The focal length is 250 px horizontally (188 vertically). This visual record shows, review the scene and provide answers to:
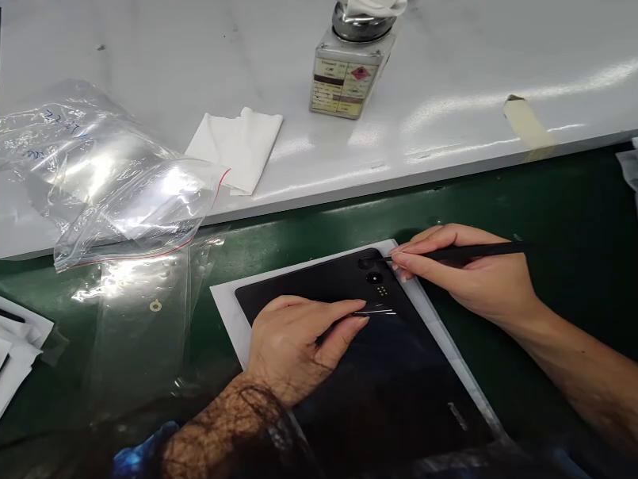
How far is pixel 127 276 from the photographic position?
9.90 inches

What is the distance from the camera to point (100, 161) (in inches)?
8.09

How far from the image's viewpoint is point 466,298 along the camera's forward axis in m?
0.220

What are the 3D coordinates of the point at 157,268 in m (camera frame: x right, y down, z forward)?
(-0.179, 0.045, 0.255)

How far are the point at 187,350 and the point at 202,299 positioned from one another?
0.233 feet

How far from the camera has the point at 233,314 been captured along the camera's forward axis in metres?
0.256

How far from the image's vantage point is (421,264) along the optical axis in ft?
0.741

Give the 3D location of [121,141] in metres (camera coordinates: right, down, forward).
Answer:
(-0.198, -0.130, 0.209)

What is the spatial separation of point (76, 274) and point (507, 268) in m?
0.416

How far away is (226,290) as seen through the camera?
25.7 centimetres

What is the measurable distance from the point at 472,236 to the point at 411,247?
4.2 cm

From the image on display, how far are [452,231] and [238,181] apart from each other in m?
0.191

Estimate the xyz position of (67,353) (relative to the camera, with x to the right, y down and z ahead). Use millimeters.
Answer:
(-283, 172, 247)

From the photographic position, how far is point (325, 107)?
0.234m

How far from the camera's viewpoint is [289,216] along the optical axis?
27.6 centimetres

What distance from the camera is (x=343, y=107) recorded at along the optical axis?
0.753ft
